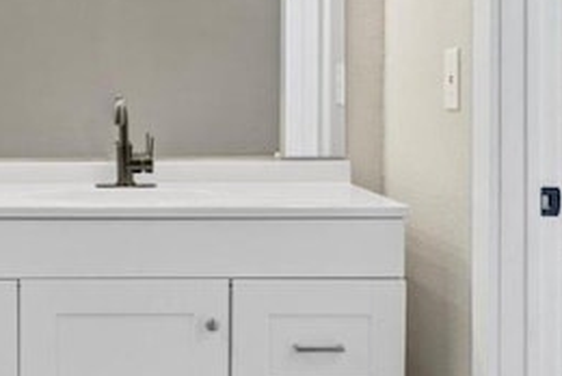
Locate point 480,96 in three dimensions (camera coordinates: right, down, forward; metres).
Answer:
(0.36, -0.17, 1.95)

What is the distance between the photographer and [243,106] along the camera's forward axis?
2651mm

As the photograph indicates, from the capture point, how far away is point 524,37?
190 cm

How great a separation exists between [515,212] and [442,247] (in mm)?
339

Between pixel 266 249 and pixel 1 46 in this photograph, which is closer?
pixel 266 249

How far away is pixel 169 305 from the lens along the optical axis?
2.06m

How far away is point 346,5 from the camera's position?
106 inches

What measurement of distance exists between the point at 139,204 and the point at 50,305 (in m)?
0.27

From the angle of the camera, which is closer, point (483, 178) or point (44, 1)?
point (483, 178)

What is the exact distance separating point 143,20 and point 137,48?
74mm

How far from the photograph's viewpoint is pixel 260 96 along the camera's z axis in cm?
266

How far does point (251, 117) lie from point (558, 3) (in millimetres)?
952

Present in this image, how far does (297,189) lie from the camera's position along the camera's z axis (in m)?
2.63

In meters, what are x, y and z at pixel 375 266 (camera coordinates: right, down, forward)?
(0.18, 0.16, 2.13)

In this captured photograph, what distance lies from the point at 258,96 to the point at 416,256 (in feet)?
1.87

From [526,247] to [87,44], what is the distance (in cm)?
122

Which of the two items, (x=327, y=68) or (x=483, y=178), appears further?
(x=327, y=68)

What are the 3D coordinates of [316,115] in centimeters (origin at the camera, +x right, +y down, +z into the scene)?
(9, -19, 268)

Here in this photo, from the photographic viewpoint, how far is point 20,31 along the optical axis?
8.36ft

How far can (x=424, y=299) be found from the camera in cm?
239

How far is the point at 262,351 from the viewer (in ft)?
6.87
